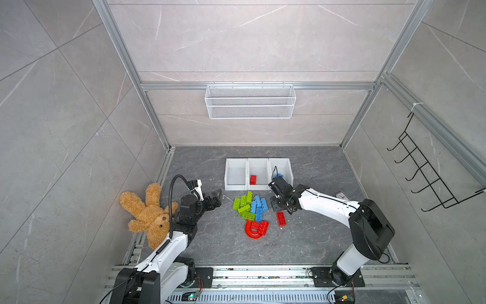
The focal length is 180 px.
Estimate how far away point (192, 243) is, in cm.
83.8
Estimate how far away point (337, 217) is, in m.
0.525
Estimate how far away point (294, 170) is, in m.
1.109
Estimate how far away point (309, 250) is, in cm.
82.2
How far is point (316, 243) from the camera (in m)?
0.842
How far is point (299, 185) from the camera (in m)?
0.673
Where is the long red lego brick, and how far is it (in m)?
(281, 218), 0.902 m
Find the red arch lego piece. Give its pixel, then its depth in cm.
(250, 232), 86.3 cm
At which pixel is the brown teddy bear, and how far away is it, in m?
(152, 219), 0.825 m
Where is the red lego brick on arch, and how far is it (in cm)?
(262, 226), 86.1 cm
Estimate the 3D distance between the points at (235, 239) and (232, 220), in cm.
9.1
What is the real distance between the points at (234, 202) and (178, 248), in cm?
42.9
